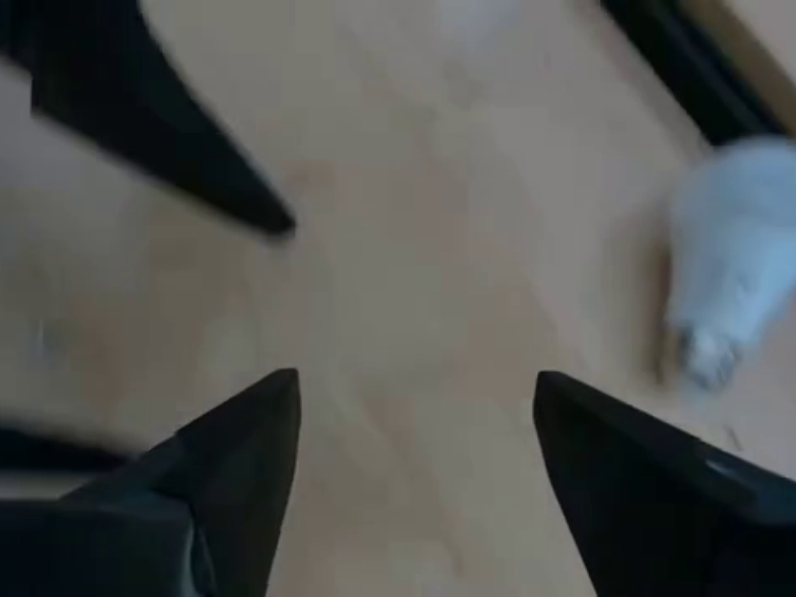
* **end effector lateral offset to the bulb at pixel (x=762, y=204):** right: 0.137 metres
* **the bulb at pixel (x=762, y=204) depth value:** 0.199 metres
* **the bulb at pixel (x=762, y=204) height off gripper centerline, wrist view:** up: 0.019 metres
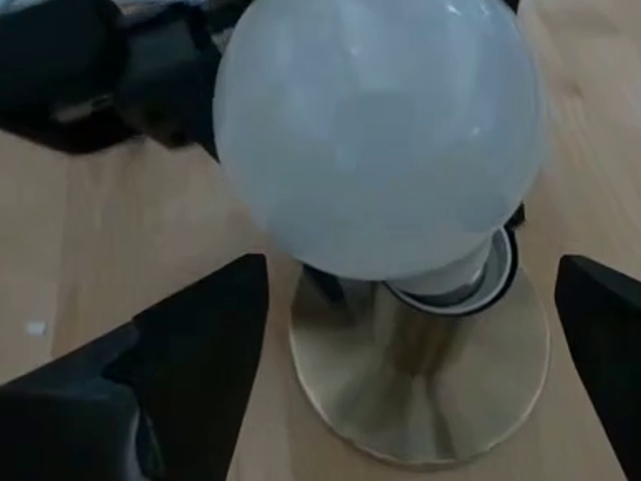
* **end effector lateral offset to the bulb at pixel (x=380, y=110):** left: 0.008 metres
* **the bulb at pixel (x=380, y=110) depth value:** 0.080 metres
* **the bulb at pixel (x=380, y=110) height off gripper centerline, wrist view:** up: 0.038 metres
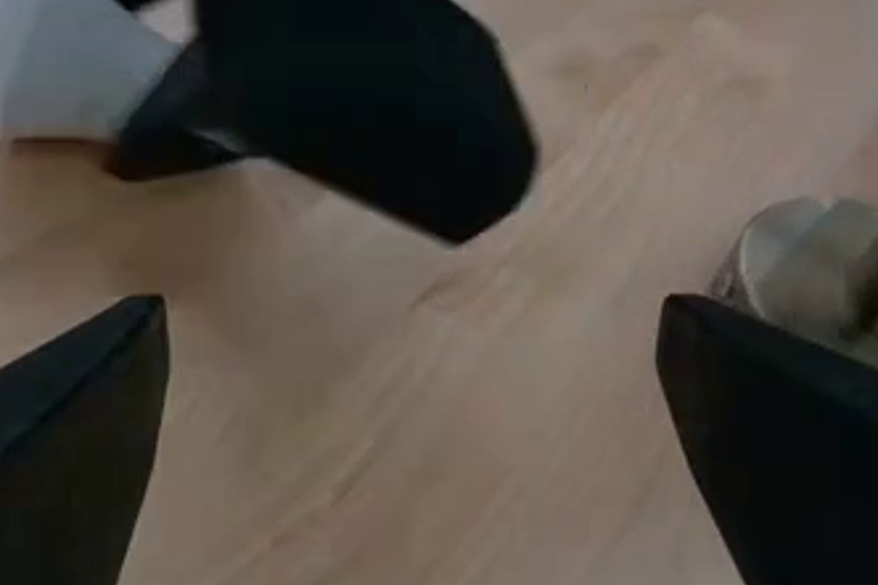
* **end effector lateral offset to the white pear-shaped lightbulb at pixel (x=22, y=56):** left: 0.094 metres
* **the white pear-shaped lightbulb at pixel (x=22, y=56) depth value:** 0.226 metres
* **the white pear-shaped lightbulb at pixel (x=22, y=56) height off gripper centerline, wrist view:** up: 0.010 metres
